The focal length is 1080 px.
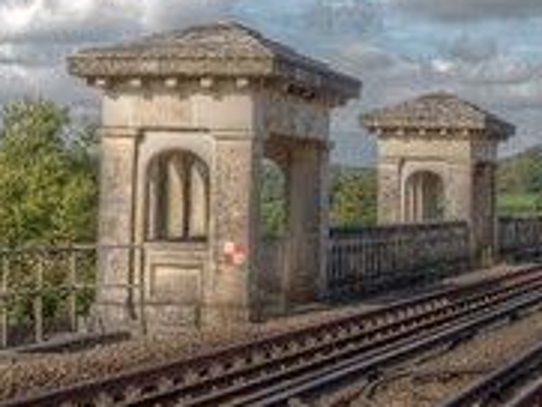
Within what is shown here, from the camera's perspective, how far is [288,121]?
18.2 metres

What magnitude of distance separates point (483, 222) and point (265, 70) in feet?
56.2

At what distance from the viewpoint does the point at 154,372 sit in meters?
11.2

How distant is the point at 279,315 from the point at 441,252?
1071 cm

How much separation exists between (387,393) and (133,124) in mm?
7870

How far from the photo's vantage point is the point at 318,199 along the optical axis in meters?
19.6

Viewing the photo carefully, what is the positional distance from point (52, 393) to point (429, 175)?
2315 cm

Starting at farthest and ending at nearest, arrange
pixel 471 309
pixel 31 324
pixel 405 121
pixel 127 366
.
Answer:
pixel 405 121 > pixel 471 309 > pixel 31 324 > pixel 127 366

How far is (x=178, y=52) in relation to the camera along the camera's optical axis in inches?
662

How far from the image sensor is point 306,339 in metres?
14.8

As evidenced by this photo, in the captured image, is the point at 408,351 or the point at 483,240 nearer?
the point at 408,351

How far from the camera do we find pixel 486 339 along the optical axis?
14.9m

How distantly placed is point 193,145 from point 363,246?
6457 mm

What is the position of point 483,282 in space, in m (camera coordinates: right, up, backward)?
(4.91, -1.83, -24.59)

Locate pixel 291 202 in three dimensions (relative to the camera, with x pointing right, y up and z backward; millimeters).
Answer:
(402, 30, -19604)

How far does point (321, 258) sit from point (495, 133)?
45.5 ft

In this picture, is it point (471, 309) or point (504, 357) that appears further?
point (471, 309)

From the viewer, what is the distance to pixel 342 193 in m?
74.7

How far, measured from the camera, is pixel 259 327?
16290 millimetres

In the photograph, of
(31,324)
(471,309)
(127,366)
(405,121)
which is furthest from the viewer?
(405,121)

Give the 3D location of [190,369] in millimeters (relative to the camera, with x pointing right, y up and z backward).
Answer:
(-857, -1799, -11878)

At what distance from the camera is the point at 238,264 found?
17.1 meters
